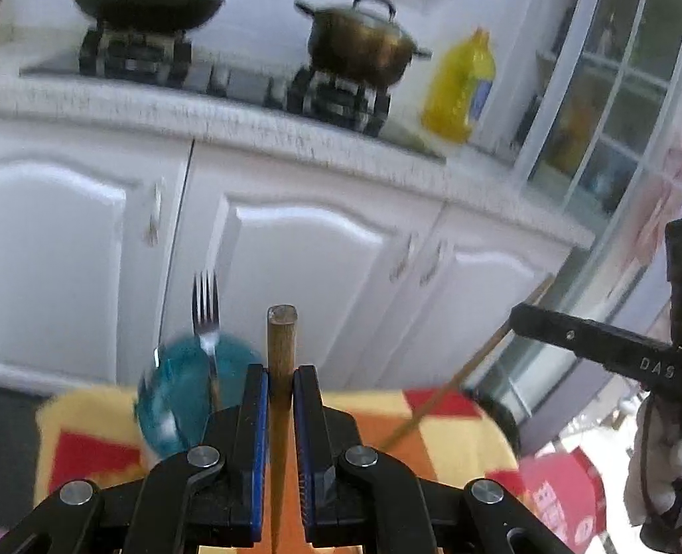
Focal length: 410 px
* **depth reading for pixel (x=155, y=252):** 62.3cm
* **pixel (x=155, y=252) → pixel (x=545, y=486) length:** 103.8cm
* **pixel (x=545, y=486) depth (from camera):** 84.8cm
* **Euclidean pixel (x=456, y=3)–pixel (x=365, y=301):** 95.5cm
